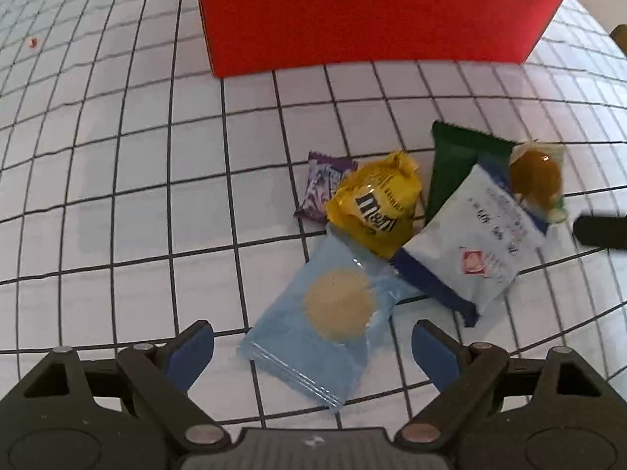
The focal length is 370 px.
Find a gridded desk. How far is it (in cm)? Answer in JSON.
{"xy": [72, 185], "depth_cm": 21.0}
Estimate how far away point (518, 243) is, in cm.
17.7
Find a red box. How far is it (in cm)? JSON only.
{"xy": [367, 9], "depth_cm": 20.6}
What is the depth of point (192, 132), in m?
0.229
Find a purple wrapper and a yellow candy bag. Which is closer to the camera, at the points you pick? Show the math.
Purple wrapper: pixel (322, 185), depth ~ 20.4 cm
Yellow candy bag: pixel (376, 206), depth ~ 18.2 cm
Comparison: 18.2 < 20.4
Closer: yellow candy bag
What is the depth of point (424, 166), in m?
0.231
